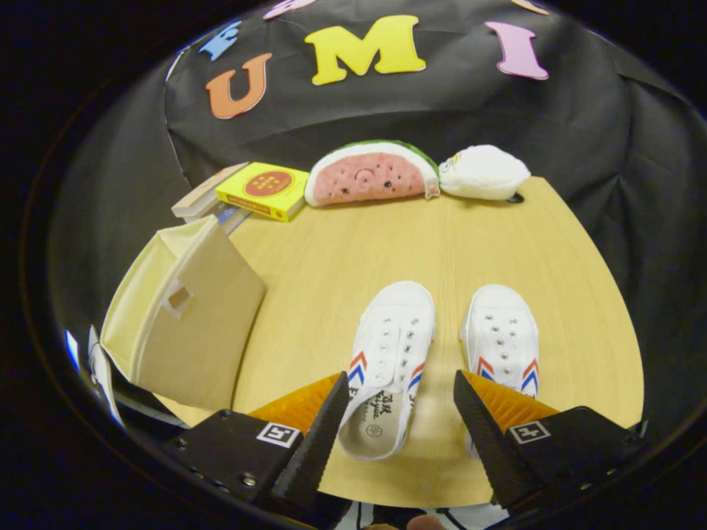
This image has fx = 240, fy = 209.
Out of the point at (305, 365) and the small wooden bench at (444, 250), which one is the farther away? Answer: The small wooden bench at (444, 250)
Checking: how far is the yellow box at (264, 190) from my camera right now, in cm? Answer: 56 cm
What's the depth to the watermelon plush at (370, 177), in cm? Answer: 46 cm
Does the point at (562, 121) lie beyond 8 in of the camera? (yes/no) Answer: Yes
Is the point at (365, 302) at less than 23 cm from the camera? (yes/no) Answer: No
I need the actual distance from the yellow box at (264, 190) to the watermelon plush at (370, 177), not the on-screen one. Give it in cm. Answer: 29 cm
